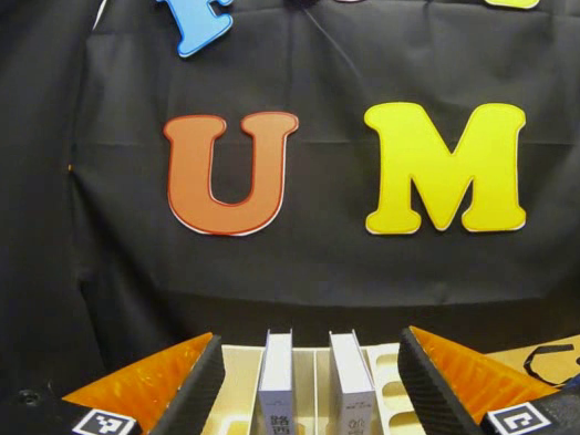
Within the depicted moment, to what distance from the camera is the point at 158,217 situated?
745mm

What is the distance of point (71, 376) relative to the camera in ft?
2.244

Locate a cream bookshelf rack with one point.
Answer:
[399,427]

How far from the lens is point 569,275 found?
0.598m

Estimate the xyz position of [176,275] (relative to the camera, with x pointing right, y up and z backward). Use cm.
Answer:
(-25.4, -14.9, -75.0)

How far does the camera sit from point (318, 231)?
68.3cm

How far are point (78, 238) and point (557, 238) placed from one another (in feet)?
3.639

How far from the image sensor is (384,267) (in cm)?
66.6

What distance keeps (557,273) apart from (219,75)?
0.917m

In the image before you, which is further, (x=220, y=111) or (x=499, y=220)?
(x=220, y=111)

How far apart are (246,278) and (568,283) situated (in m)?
0.727

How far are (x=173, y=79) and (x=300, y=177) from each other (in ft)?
1.355

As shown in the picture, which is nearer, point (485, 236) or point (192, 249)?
point (485, 236)

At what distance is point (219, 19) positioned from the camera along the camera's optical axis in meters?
0.702

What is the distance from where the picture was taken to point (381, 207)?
65.3cm

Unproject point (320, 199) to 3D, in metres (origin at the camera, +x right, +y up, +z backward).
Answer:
(0.059, 0.039, -0.679)

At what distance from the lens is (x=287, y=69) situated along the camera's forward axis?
68.3cm
